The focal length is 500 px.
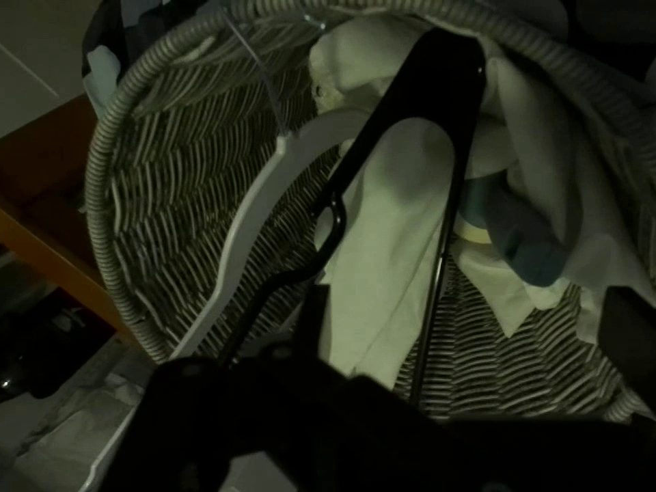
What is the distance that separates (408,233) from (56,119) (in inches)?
23.13

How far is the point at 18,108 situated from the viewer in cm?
153.9

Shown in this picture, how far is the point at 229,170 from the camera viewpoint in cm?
34.2

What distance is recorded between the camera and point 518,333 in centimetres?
32.2

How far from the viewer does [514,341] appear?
1.049ft

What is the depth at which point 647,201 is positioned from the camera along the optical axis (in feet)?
0.64

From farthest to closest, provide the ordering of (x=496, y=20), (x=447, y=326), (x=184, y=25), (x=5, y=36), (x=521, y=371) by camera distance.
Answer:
(x=5, y=36), (x=447, y=326), (x=521, y=371), (x=184, y=25), (x=496, y=20)

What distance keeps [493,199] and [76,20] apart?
186.6cm

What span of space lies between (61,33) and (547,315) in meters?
1.85

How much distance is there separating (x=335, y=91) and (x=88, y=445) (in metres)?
1.63

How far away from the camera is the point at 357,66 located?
0.861 feet

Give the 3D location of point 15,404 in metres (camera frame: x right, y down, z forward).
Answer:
(-1.076, 0.548, 1.832)

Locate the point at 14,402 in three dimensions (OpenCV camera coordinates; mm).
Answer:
(-1080, 544, 1832)

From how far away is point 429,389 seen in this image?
12.80 inches

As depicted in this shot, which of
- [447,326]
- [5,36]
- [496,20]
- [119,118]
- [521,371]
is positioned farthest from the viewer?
[5,36]

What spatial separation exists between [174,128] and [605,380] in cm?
26.1

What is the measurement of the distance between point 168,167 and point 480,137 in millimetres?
172

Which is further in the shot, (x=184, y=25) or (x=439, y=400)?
(x=439, y=400)

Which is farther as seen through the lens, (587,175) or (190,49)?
(587,175)

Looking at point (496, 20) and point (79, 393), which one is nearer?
point (496, 20)

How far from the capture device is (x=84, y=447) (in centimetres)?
157.8

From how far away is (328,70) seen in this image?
0.887ft

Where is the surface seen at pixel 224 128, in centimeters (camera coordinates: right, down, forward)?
(-6.4, -7.4, 32.2)
